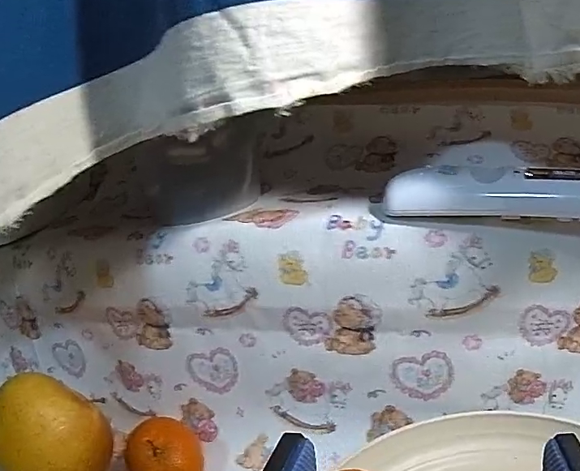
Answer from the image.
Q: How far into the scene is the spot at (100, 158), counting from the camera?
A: 10.1 inches
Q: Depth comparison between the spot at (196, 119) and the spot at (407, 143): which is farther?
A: the spot at (407, 143)
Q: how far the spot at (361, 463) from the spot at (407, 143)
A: 8.6 inches
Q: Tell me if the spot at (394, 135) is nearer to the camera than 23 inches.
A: yes
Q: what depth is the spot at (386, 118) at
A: 14.3 inches
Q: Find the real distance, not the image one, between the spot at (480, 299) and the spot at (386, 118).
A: 6.8 inches
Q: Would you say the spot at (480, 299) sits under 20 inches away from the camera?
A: yes
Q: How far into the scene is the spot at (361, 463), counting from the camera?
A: 9.6 inches
